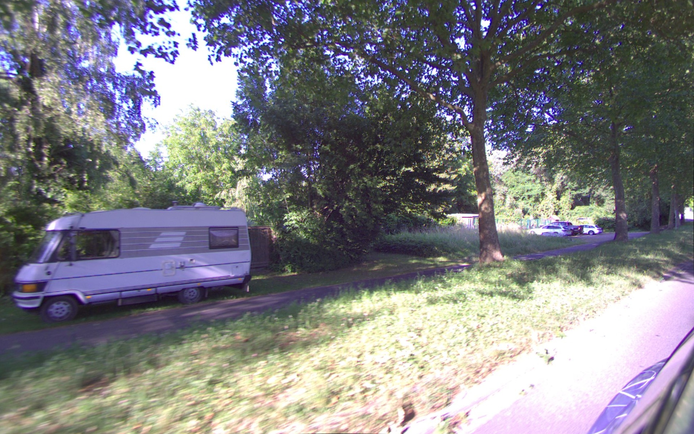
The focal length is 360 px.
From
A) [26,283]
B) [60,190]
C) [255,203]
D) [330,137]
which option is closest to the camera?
[26,283]

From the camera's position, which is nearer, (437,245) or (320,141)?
(320,141)

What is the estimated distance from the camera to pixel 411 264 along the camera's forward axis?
17585 millimetres

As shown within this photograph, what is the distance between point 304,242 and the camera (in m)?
16.9

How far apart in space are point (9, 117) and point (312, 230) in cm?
1145

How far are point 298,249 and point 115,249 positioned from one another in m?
8.22

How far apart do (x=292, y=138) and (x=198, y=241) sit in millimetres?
8187

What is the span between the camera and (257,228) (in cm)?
1686

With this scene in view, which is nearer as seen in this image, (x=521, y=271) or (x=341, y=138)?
(x=521, y=271)

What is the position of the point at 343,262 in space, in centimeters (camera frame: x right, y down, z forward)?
(5, 238, 1794)

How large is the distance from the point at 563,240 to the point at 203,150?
45.6m

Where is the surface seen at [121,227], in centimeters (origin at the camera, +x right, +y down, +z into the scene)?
(-558, 36, 908)

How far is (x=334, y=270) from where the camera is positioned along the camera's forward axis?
16.6 metres

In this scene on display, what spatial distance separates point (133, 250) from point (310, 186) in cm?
945

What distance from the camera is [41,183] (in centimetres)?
1230

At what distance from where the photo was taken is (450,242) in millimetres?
23668

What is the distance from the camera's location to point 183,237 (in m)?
10.1

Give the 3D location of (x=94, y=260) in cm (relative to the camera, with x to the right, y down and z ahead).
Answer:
(-600, 110, 868)

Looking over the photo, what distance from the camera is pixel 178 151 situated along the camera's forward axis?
4447 centimetres

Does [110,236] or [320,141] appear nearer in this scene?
[110,236]

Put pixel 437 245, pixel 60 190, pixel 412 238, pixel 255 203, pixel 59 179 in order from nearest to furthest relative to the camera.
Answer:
pixel 59 179
pixel 60 190
pixel 255 203
pixel 437 245
pixel 412 238

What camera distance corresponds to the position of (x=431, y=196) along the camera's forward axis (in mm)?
18265

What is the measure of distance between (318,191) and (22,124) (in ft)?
32.9
